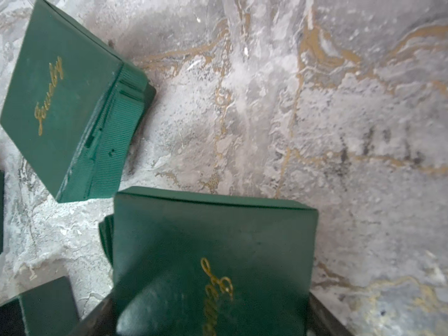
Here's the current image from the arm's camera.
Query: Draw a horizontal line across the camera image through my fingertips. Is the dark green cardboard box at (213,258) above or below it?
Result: Above
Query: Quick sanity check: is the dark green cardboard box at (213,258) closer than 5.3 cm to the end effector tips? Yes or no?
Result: Yes
